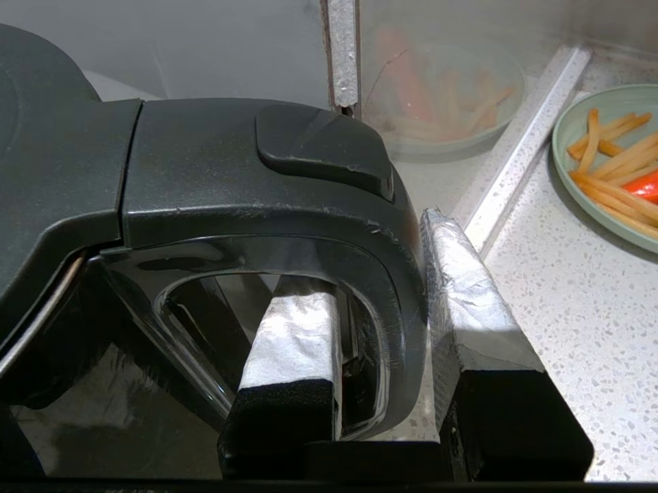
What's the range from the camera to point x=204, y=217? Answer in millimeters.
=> 81
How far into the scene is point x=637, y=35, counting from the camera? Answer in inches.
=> 15.5
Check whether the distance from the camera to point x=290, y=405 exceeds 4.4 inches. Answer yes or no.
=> No.
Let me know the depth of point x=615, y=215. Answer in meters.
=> 0.323
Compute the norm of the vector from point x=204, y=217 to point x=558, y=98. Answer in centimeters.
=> 38.0
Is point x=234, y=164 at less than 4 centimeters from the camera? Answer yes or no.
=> No.
